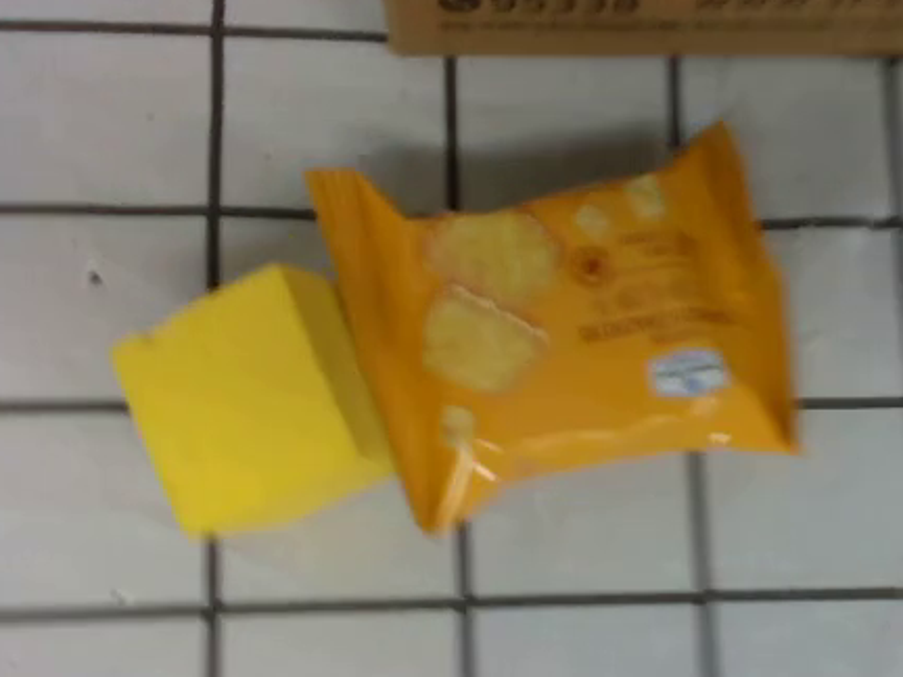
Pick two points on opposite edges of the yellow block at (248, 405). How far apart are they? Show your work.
True span ≈ 3.9 cm
Edges: (148, 449), (353, 361)
Span in the image = √((353 - 148)² + (449 - 361)²) = 223 px
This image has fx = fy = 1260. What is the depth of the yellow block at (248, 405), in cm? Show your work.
Distance from the camera = focal length · true span / span in the image = 1260 · 3.9 / 223 = 22.0 cm
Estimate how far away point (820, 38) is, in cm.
27.7
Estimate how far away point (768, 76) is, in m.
0.286
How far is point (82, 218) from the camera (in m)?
0.263
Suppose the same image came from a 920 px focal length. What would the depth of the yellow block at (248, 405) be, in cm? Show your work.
Distance from the camera = focal length · true span / span in the image = 920 · 3.9 / 223 = 16.1 cm
